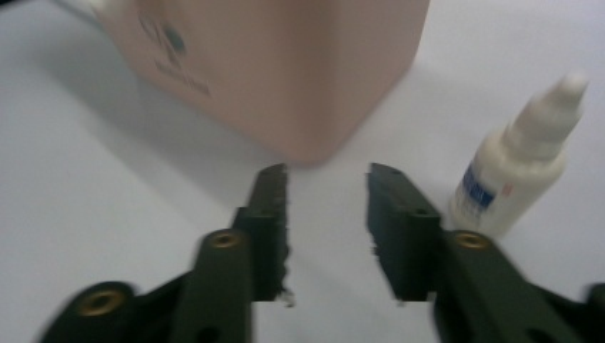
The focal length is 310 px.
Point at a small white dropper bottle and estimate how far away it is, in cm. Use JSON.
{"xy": [521, 172], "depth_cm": 12.1}
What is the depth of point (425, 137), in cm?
20.2
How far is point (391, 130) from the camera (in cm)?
20.9
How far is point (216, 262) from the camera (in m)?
0.06
